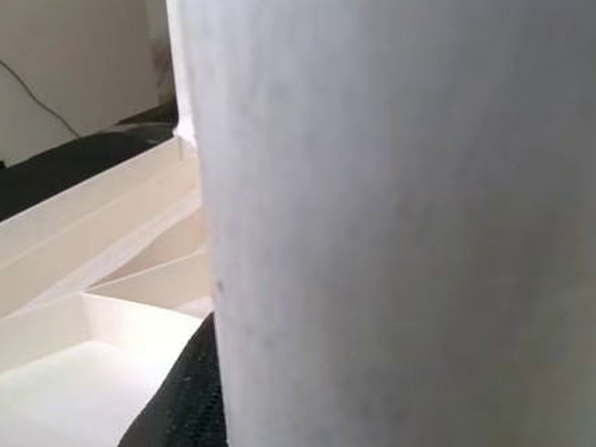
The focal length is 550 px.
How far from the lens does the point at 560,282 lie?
47 mm

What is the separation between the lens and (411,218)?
4.5 cm

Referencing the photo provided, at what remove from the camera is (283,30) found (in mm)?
42

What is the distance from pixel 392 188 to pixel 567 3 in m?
0.018

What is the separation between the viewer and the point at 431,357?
0.163 feet

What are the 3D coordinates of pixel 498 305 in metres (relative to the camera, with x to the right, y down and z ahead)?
(0.018, 0.007, 0.048)

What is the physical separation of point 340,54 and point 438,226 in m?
0.016

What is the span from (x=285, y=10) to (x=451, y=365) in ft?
0.112

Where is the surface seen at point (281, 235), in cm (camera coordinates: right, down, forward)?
(-0.1, 0.1, 4.9)

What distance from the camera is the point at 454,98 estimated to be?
42 millimetres

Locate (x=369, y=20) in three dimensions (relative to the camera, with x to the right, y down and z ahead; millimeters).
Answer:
(5, -15, 41)

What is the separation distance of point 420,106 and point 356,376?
2.6 centimetres

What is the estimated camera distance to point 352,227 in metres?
0.047

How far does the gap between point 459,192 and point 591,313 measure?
0.019 meters

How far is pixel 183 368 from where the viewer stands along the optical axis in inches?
2.78

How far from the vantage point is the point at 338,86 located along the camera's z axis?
0.043m

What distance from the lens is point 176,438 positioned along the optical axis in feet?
0.200
